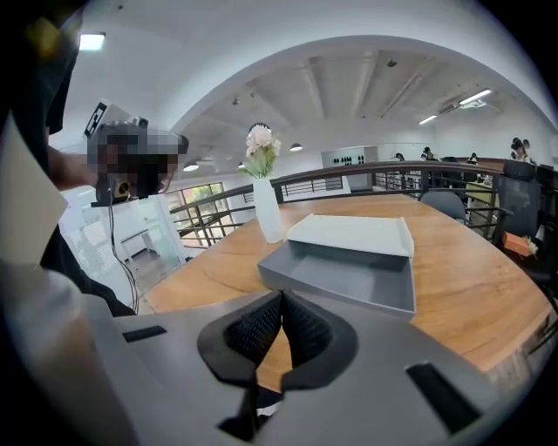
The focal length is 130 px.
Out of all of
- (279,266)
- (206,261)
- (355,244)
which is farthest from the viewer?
(206,261)

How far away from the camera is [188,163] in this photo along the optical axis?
402.2 centimetres

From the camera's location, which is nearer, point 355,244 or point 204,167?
point 355,244

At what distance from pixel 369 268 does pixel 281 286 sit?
182mm

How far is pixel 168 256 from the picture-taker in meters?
2.41

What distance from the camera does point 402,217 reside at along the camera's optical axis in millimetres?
436

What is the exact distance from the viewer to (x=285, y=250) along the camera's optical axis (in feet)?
0.99

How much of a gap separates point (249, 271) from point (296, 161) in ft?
19.61

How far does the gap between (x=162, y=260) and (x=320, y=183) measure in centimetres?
575.9

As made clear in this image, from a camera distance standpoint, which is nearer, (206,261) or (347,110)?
(206,261)

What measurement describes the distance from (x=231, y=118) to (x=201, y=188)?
11.455ft

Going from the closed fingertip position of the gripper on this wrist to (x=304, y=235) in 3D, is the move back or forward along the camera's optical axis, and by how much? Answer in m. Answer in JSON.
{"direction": "forward", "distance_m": 0.194}

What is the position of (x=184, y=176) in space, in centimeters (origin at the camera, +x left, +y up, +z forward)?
(402.1, 205.1, 462.9)

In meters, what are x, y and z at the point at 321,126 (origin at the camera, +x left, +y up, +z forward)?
(-1.591, 3.861, 4.340)

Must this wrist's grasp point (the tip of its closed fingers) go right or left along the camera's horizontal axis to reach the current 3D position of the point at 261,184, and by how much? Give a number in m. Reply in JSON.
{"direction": "left", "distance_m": 0.050}

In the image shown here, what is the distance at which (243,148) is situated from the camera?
5161mm

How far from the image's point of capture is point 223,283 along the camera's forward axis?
0.996 ft

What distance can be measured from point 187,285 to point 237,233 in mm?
361

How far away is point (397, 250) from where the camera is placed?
0.576ft

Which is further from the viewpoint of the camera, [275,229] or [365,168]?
[365,168]

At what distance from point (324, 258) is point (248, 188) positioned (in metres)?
1.22

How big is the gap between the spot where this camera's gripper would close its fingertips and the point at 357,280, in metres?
0.20

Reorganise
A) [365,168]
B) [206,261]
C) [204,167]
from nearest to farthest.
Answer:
[206,261] → [365,168] → [204,167]

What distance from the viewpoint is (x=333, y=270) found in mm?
263

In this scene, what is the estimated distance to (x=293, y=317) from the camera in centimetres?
8.7

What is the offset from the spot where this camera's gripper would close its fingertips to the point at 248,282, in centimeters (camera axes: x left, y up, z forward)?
(7.0, -8.3, 18.8)

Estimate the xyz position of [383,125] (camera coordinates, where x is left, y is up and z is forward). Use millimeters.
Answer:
(-4179, 4060, 3795)
